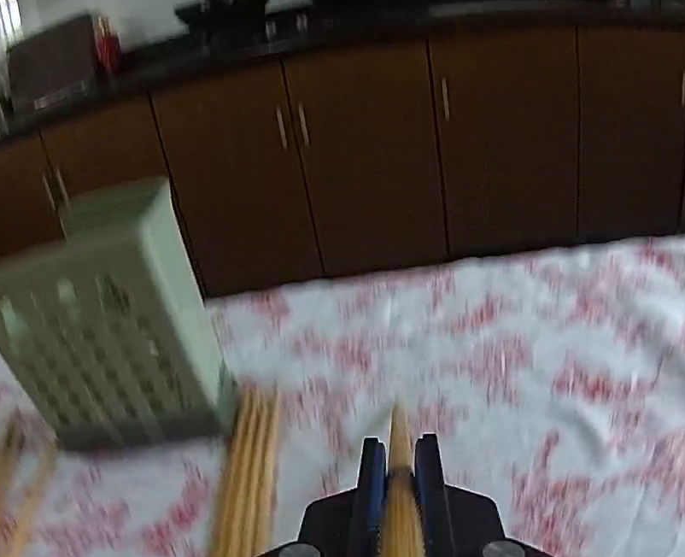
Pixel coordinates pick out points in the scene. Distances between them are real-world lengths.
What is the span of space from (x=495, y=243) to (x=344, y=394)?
131.7 cm

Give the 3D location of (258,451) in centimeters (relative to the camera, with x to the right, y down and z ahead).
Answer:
(-4.9, 9.6, 28.3)

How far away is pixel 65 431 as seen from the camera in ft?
0.990

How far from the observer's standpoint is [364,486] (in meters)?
0.097

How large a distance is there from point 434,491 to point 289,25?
156.1cm

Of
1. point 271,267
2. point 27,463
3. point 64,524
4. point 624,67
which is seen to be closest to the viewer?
point 64,524

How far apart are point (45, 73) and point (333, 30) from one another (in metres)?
1.214

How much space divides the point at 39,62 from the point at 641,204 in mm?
2223

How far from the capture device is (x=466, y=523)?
85mm

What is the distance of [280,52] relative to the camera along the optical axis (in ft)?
4.161

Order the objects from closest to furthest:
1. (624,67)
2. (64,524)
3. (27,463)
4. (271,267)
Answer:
(64,524)
(27,463)
(624,67)
(271,267)

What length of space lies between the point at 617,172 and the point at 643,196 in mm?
134

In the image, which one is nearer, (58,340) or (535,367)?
(58,340)

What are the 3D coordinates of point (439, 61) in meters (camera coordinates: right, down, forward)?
(0.239, -0.569, 1.276)

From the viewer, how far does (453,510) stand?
8.9 centimetres

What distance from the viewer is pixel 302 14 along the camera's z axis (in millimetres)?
1484

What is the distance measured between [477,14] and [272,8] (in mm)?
812

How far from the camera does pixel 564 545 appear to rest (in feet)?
0.651

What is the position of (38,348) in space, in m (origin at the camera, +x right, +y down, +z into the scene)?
(-0.177, 0.036, 0.266)

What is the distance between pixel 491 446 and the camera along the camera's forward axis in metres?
0.261

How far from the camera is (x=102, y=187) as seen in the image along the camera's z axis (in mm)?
1440

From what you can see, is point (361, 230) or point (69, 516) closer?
point (69, 516)

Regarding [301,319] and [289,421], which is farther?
[301,319]
